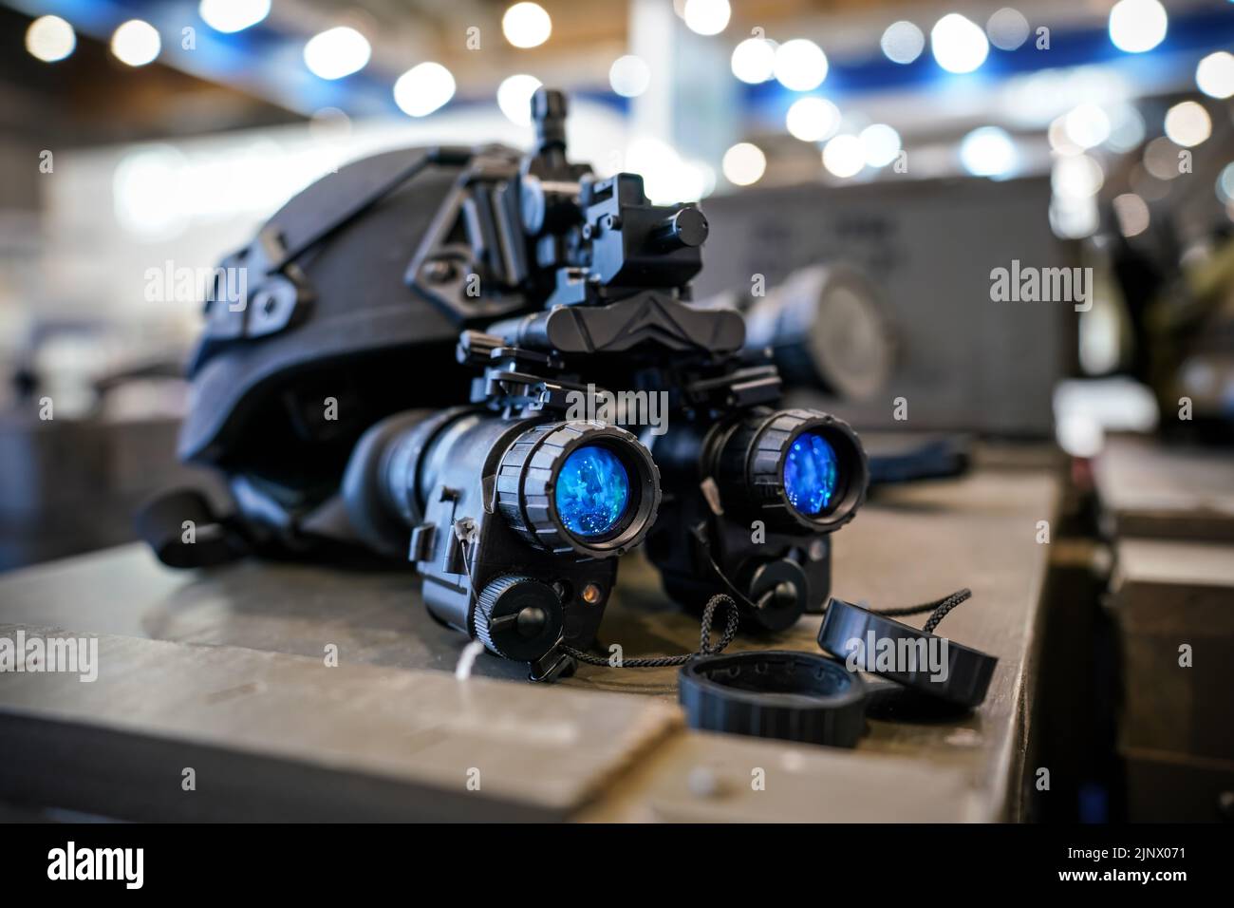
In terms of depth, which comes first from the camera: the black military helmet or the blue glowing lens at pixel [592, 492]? The blue glowing lens.
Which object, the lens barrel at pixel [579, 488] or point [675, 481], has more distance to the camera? Point [675, 481].
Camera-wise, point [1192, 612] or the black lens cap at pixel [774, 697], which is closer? The black lens cap at pixel [774, 697].
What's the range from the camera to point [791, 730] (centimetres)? 33.0 centimeters.
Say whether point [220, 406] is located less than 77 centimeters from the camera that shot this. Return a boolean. True
